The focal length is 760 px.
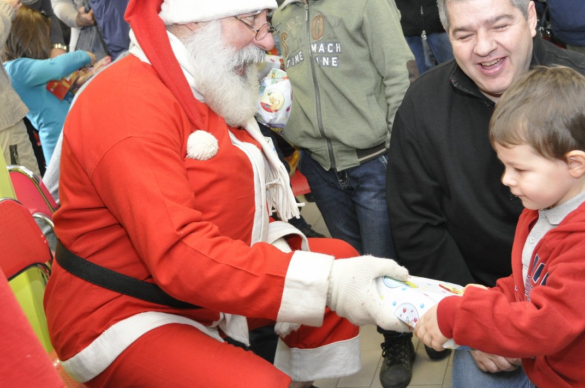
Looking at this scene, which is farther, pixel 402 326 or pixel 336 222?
pixel 336 222

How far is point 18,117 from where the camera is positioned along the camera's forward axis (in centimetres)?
416

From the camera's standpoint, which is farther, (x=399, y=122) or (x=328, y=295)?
(x=399, y=122)

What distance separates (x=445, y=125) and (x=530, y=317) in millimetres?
1071

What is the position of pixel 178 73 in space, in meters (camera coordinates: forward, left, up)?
(2.46, 0.37, 0.39)

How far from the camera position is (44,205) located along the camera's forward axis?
316 cm

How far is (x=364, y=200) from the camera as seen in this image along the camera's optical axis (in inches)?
142

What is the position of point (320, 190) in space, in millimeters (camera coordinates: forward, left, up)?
(3765, -136, 18)

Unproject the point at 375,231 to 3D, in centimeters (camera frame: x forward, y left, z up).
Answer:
(357, -39, -18)

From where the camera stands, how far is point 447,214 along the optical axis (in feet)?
9.22

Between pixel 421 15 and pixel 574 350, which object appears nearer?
pixel 574 350

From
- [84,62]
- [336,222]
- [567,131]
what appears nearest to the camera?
[567,131]

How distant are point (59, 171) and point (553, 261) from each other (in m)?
1.90

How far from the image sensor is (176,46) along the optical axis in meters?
2.55

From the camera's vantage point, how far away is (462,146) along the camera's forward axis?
268cm

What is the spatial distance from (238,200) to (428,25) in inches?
95.4

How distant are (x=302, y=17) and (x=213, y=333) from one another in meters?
1.75

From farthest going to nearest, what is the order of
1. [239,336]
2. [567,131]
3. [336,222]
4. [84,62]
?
[84,62] → [336,222] → [239,336] → [567,131]

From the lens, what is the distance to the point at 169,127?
2.33 m

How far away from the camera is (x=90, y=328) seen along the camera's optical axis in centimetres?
234

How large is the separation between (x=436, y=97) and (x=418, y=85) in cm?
11

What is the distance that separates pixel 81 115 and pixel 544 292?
1.45 meters

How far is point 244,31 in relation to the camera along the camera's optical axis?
2.63m
